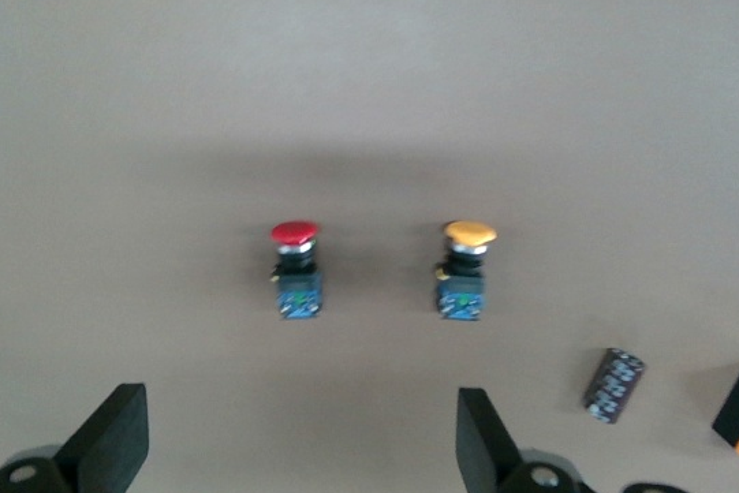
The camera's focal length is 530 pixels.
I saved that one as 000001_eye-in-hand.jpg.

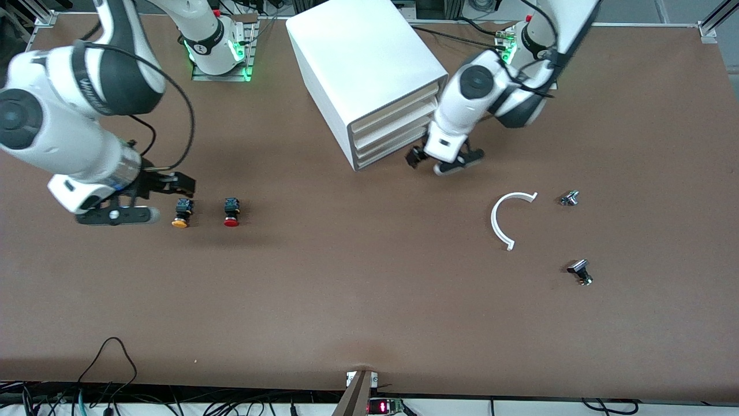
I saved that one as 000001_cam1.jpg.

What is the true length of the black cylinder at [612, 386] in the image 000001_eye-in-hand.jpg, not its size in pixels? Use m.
0.067
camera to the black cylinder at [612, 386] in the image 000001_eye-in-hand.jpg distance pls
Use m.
0.468
